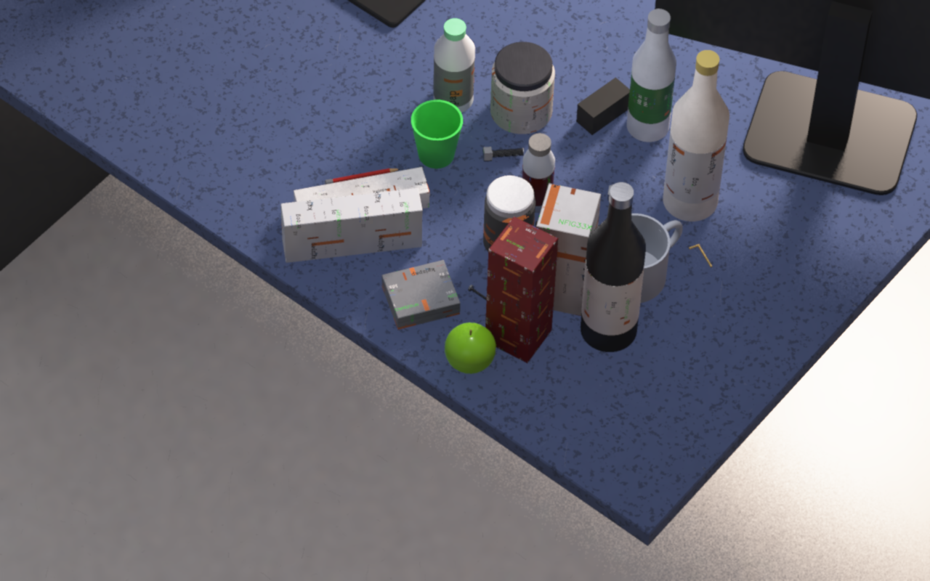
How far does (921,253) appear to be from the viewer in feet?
17.226

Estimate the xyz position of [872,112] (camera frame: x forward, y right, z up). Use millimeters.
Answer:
(4460, 571, 250)

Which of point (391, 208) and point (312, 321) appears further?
point (312, 321)

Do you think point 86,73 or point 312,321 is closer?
point 86,73

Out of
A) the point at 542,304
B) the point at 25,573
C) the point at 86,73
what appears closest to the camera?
the point at 542,304

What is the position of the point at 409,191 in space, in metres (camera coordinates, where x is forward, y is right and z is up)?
(4.272, -0.075, 0.133)

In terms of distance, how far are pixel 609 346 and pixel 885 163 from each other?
503 mm

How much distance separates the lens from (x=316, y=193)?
4.326 m

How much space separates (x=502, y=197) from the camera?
13.890 feet

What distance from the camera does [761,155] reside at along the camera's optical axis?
4412mm

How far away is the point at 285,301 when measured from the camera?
16.962 feet

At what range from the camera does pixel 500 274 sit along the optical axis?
4.090m

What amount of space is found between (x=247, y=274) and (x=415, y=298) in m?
1.005

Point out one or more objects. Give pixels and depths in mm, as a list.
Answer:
- bottle [652, 81]: 4327 mm

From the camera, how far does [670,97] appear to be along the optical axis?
4.375 metres

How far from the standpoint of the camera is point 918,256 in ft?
17.211

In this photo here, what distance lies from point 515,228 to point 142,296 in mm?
1240

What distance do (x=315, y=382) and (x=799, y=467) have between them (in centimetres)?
77.8
